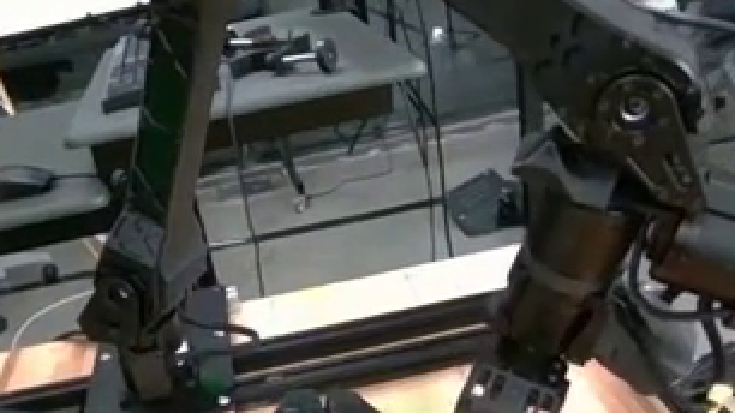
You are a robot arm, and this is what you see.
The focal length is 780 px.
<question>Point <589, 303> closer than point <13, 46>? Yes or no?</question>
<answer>Yes</answer>
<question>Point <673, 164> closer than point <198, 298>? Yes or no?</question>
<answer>Yes</answer>
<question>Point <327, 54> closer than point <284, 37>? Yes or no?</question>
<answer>Yes</answer>
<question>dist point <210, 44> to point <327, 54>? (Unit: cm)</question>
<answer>Around 56.5 cm.</answer>
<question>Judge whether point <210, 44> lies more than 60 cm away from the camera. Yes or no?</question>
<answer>No</answer>
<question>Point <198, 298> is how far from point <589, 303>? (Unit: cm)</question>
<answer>Best guess: 39.9 cm.</answer>
